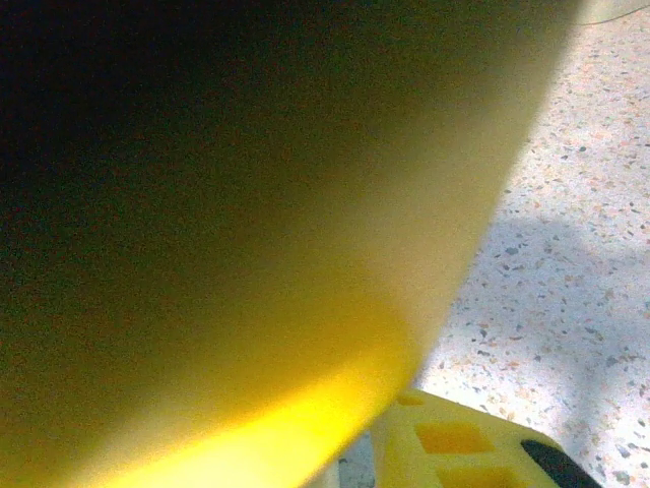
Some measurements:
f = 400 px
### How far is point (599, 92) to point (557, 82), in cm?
Measured point to point, point (599, 92) and point (557, 82) are 2.5 centimeters apart.

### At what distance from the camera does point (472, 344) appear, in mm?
Seen from the camera, point (472, 344) lies at a depth of 143 millimeters.

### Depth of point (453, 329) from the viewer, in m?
The camera is separated from point (453, 329) by 0.148 meters.

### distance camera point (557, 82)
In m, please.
The range from the camera to point (557, 82) is 0.252 meters.

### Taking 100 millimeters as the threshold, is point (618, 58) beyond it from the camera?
Yes.

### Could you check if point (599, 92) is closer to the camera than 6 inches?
No.

